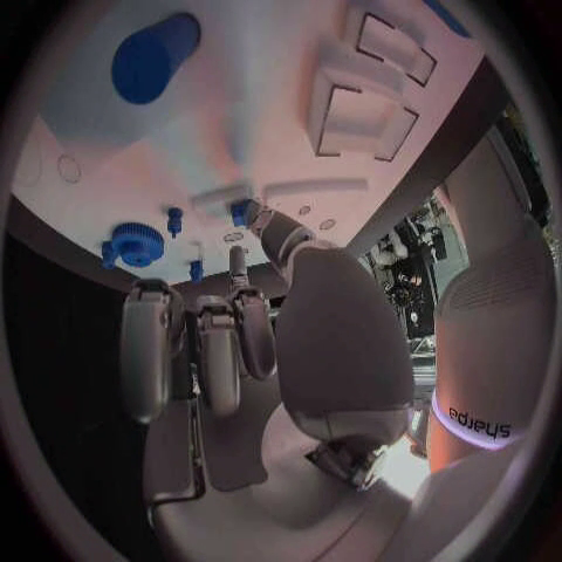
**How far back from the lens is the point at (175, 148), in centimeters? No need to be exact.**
8 centimeters.

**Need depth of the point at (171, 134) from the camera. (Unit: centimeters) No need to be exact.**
Roughly 7 centimeters from the viewpoint.

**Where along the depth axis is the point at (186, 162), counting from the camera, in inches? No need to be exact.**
The camera is 4 inches from the point at (186, 162).

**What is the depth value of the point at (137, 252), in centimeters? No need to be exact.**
Maybe 12 centimeters.

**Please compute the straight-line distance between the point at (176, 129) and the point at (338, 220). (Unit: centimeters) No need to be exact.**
Somewhere around 19 centimeters.

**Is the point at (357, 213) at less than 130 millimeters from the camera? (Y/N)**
N

